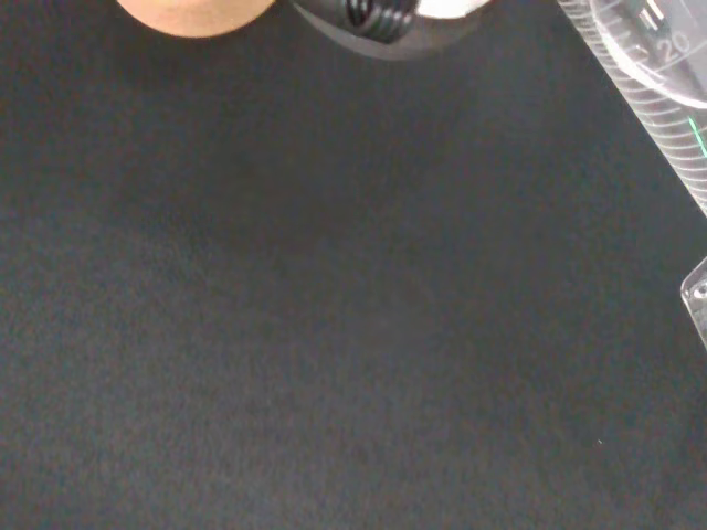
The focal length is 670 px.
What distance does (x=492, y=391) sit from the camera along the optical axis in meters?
0.246

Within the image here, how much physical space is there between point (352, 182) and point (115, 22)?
0.360 feet

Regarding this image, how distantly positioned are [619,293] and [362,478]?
0.377ft

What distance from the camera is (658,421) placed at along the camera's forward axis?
9.58 inches

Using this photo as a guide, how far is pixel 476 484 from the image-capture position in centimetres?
24.5

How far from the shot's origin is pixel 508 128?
0.823ft

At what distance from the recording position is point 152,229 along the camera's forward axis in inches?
10.02

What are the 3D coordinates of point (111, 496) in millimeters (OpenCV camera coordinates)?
(-90, 85, 250)

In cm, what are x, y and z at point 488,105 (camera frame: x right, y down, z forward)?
(4.9, -6.0, 25.2)

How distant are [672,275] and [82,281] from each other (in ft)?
0.711

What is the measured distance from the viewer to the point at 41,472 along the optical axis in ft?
0.825

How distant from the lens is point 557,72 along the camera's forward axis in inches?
9.88

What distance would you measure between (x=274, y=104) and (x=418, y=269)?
0.272ft

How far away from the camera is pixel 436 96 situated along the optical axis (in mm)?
253

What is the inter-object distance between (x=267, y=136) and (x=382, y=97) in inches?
1.79

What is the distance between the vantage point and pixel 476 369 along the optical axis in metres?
0.247

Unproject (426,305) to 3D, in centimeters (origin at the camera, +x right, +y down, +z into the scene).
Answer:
(2.6, 1.5, 24.9)

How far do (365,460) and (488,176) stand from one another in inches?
4.50
